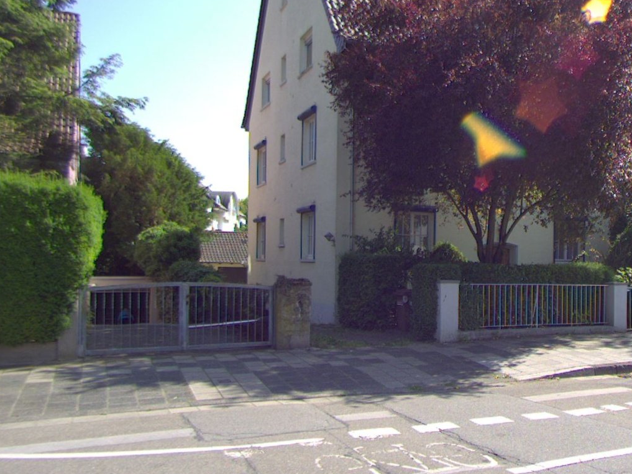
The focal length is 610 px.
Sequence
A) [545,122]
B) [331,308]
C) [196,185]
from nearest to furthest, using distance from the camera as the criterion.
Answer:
[545,122] → [331,308] → [196,185]

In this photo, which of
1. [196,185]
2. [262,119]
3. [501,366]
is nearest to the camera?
[501,366]

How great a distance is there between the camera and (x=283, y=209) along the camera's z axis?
22.1 m

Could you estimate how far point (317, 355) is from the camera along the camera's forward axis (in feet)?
31.1

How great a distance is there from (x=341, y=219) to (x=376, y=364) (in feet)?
29.2

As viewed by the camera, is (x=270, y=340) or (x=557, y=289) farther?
(x=557, y=289)

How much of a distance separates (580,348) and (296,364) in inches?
193

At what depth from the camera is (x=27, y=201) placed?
30.4 ft

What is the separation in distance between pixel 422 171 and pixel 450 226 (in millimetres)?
6187

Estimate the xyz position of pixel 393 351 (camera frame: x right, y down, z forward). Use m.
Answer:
(1.26, 1.79, 9.85)

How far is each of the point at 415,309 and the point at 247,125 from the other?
17539 mm

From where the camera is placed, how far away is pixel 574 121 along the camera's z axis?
10.2 m

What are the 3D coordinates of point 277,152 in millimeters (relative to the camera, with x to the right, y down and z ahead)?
(-1311, -2958, 23004)

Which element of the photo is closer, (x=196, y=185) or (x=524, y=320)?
(x=524, y=320)

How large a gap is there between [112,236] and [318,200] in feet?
60.0

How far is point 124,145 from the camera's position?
1186 inches

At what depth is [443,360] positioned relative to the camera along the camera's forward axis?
920cm

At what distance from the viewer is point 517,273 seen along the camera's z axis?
42.0 ft

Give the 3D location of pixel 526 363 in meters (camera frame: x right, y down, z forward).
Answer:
(3.23, 1.87, 9.00)

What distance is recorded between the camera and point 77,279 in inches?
378

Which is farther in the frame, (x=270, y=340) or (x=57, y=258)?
(x=270, y=340)

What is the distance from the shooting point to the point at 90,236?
1016cm

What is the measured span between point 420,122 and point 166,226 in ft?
48.2
